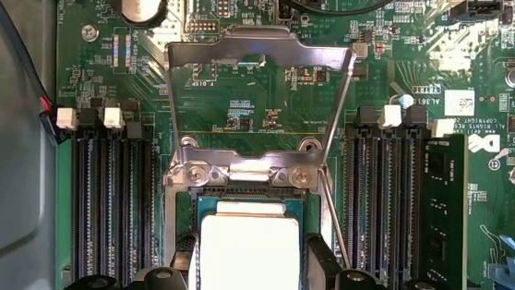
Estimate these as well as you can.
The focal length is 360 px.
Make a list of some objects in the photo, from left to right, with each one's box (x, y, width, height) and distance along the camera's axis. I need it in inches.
1. black plastic connector: [39, 108, 29, 38]; 6.2 in
2. black RAM slot: [96, 139, 17, 136]; 6.6 in
3. black RAM slot: [118, 140, 15, 146]; 6.6 in
4. black RAM slot: [140, 141, 14, 127]; 6.6 in
5. metal CPU socket bracket: [163, 26, 193, 238]; 6.4 in
6. black RAM slot: [344, 135, 14, 133]; 6.4 in
7. black RAM slot: [365, 138, 16, 139]; 6.4 in
8. black RAM slot: [399, 139, 15, 145]; 6.2 in

